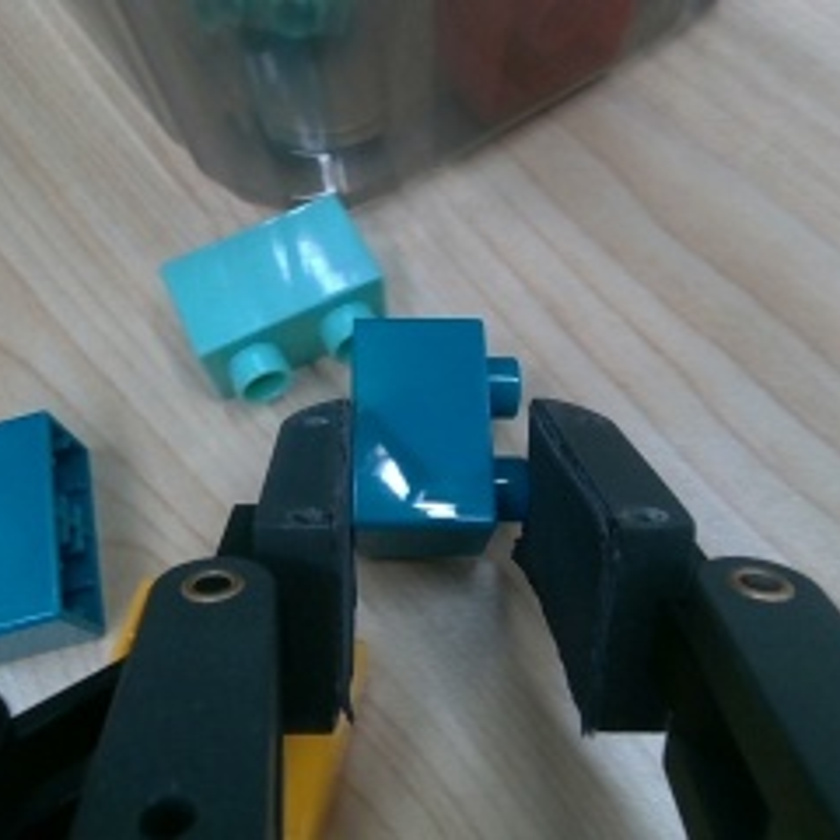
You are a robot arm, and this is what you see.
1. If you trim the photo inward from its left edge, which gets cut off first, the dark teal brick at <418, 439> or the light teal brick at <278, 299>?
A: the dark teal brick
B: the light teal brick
B
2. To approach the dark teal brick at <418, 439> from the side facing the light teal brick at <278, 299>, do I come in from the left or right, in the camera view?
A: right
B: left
B
